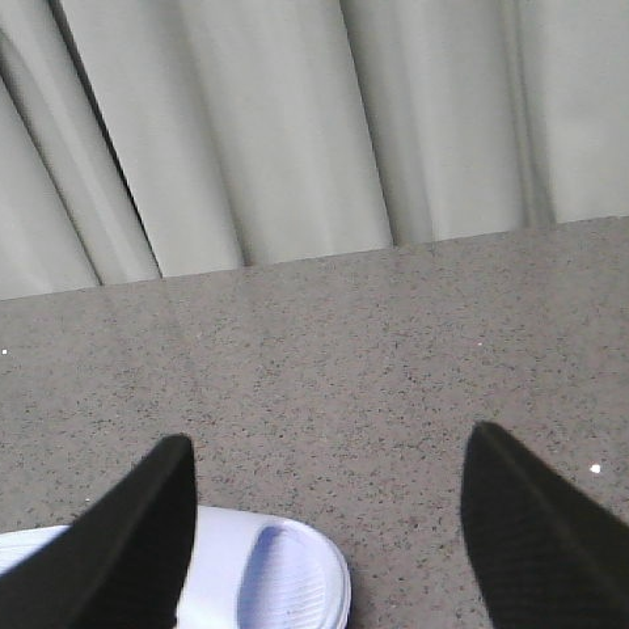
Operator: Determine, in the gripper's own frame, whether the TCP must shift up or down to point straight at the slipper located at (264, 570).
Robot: down
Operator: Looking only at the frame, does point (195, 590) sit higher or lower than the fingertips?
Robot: lower
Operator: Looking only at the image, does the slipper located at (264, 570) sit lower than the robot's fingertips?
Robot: yes
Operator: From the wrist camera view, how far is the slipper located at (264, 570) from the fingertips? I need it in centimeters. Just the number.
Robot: 24.8
